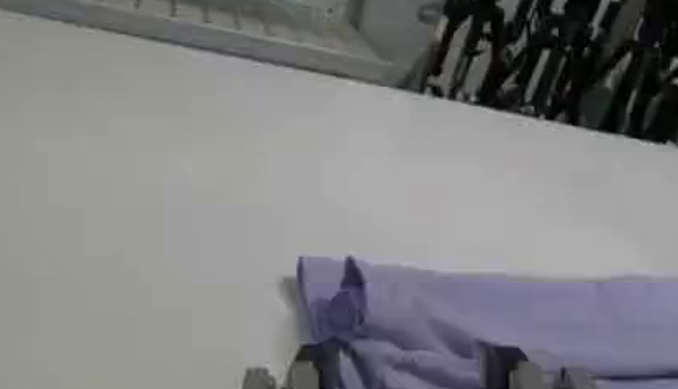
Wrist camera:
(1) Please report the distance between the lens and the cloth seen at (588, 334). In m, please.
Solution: 0.317
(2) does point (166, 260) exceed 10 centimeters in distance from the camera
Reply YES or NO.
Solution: YES
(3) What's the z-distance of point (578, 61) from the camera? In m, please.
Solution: 1.445
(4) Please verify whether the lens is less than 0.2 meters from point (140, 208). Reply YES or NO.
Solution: NO
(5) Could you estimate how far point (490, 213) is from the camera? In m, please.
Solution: 0.452
